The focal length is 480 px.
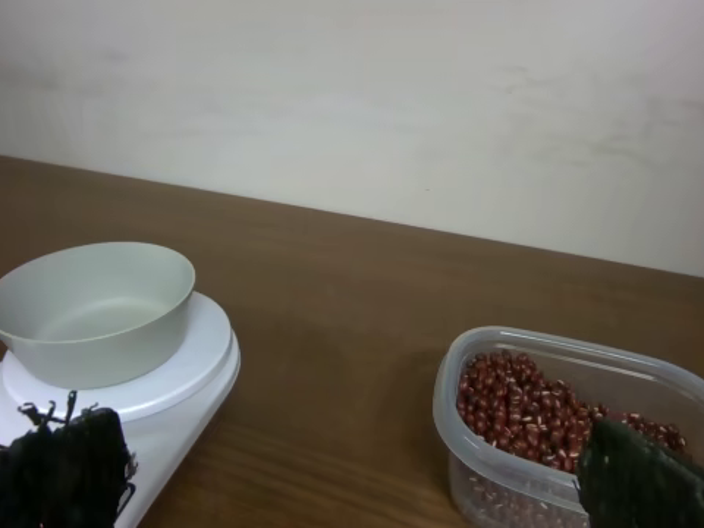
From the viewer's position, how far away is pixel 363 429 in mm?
326

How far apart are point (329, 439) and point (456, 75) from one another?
16.42 inches

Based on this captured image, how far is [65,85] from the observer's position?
0.69 meters

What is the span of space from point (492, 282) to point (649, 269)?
214mm

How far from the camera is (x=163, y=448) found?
0.28 metres

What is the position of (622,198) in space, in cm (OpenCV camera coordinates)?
(31.3, -7.5, 54.1)

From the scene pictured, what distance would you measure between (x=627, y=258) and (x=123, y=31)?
70.5 centimetres

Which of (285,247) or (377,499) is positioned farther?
(285,247)

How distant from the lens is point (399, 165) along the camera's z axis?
601mm

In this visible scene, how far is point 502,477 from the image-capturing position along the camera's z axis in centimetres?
21.8

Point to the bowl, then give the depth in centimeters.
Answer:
[85, 311], 35.1 centimeters

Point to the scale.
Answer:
(172, 404)

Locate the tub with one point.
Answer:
(585, 349)

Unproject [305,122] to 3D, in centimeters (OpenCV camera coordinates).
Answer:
(-5.9, -18.2, 61.2)

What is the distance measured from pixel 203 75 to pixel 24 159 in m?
0.38

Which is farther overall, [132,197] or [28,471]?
[132,197]

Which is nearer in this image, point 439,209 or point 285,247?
point 285,247

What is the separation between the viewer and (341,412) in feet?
1.11

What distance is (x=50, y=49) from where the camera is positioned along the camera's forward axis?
67.2 centimetres

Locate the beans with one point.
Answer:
(540,411)

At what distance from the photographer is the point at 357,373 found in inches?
14.80
